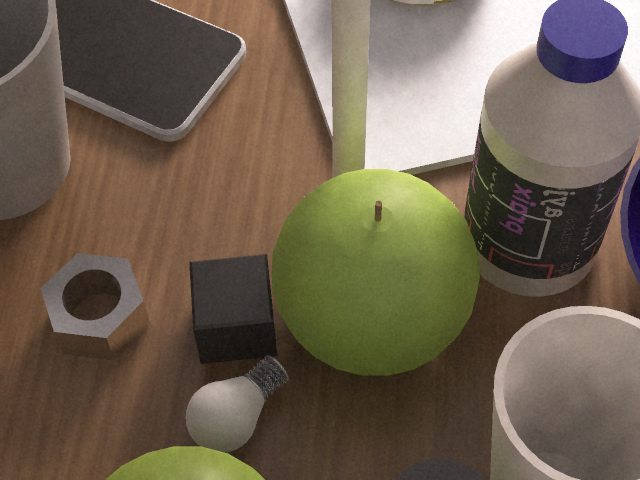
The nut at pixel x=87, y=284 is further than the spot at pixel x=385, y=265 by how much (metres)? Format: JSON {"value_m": 0.072}
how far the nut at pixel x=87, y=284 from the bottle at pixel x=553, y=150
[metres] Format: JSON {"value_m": 0.207}
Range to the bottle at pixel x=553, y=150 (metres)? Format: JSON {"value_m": 0.415}
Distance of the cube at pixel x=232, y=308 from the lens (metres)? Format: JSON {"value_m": 0.458}
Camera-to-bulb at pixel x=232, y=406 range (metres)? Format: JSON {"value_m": 0.441}
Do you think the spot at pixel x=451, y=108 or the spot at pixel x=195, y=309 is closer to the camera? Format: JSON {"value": "spot at pixel x=195, y=309"}
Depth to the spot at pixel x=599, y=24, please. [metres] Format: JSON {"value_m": 0.399}
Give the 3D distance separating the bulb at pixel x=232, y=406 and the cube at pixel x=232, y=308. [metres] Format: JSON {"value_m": 0.041}
